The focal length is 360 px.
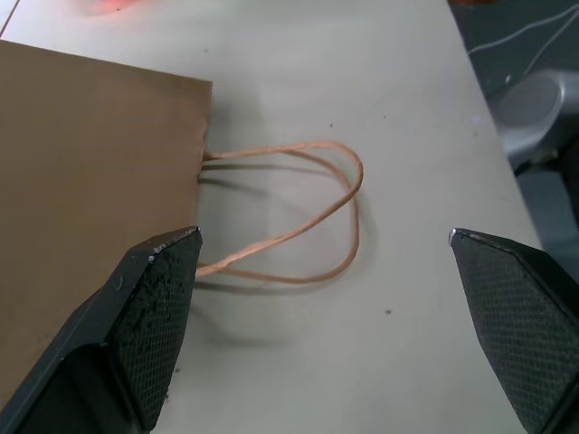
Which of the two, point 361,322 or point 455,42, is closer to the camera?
point 361,322

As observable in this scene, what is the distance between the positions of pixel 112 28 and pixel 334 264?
0.937 feet

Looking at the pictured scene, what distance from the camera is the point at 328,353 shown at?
0.539 ft

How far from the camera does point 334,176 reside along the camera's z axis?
0.212m

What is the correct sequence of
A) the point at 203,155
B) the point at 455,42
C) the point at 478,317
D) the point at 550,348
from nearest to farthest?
the point at 550,348 < the point at 478,317 < the point at 203,155 < the point at 455,42

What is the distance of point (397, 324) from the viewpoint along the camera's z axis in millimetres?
166

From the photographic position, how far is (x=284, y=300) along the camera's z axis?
0.587 ft

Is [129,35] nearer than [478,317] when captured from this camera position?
No

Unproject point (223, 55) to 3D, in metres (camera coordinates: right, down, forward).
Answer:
(-0.050, -0.126, 0.275)

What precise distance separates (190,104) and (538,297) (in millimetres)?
211

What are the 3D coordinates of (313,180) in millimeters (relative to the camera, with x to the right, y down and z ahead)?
(15, -22, 212)

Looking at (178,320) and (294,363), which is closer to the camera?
(178,320)

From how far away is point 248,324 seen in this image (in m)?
0.175

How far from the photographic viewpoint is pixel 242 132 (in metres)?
0.236

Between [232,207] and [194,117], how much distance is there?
2.47 inches

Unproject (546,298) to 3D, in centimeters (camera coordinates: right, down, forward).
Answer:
(4.7, 1.5, 6.3)

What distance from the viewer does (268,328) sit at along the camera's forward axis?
17.3 cm

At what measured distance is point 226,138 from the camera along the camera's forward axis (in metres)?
0.234

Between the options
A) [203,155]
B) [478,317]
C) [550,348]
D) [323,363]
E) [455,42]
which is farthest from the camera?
[455,42]

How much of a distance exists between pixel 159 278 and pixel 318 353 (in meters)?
0.113

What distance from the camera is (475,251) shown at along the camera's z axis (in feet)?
0.290

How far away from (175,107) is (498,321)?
205mm

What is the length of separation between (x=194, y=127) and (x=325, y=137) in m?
0.081
